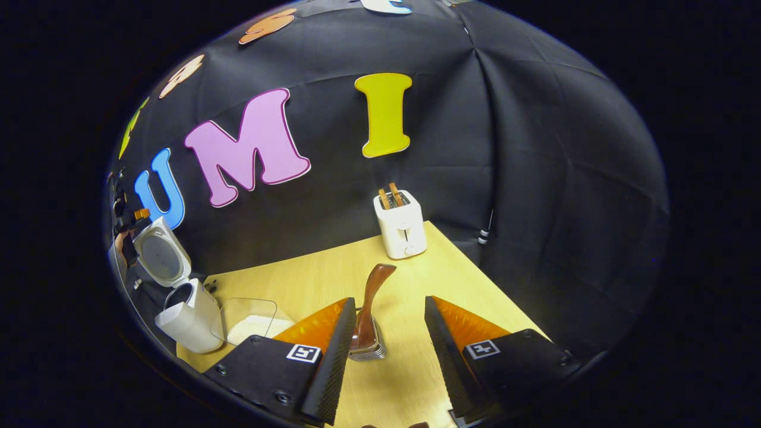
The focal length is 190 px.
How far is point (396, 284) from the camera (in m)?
0.447
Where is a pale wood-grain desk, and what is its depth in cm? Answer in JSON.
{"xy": [333, 279], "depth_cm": 51.8}
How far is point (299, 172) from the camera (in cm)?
47.3
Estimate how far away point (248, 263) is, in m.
0.621
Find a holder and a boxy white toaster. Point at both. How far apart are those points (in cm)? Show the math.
Holder: at (367, 348), depth ~ 22.8 cm
Boxy white toaster: at (402, 225), depth ~ 48.0 cm
Gap across the image ~ 21.6 cm
Depth gap = 48.0 - 22.8 = 25.2 cm
Straight-line distance = sqrt(gap across the image**2 + depth gap**2) = sqrt(21.6**2 + 25.2**2) = 33.2 cm
